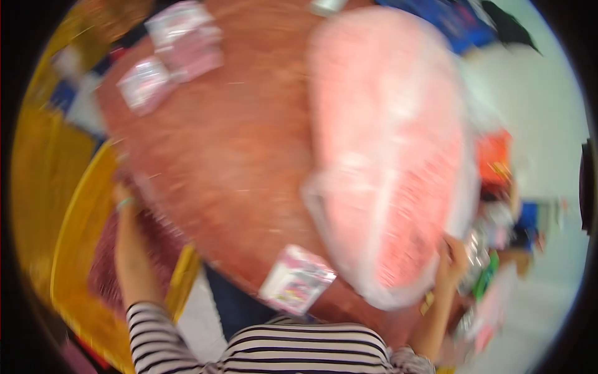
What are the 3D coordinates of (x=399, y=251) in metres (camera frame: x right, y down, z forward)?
(0.192, 0.127, 0.336)

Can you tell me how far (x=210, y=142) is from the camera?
0.867ft

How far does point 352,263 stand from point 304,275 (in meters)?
0.079

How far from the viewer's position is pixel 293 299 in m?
0.276

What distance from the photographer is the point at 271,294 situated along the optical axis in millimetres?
273

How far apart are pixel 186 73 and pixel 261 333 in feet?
1.447

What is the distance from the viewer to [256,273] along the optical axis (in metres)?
0.283

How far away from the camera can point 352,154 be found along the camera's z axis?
233 mm

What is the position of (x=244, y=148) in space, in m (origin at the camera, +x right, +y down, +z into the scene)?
(-0.090, -0.060, 0.277)

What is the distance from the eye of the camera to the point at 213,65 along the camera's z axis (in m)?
0.256

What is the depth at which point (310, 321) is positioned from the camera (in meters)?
0.306

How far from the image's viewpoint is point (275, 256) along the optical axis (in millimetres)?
291

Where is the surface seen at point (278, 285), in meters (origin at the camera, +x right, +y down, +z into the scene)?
(-0.040, 0.154, 0.274)

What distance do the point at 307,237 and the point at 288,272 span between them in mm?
65

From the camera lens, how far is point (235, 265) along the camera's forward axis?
27.5 cm
